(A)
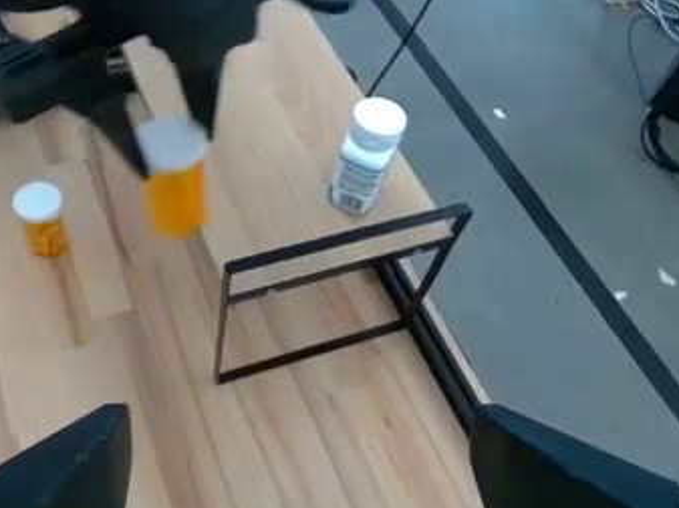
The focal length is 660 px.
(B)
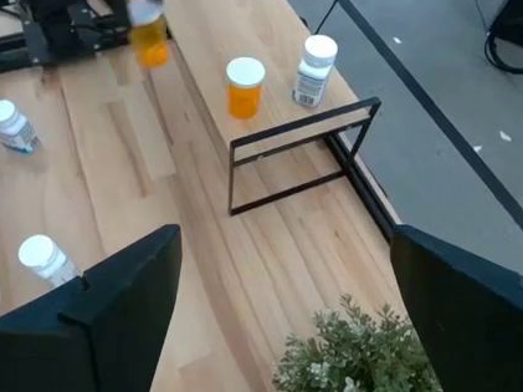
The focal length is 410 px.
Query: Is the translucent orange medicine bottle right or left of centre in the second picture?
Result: Left
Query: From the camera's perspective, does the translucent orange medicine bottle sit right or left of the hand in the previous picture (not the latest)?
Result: Left
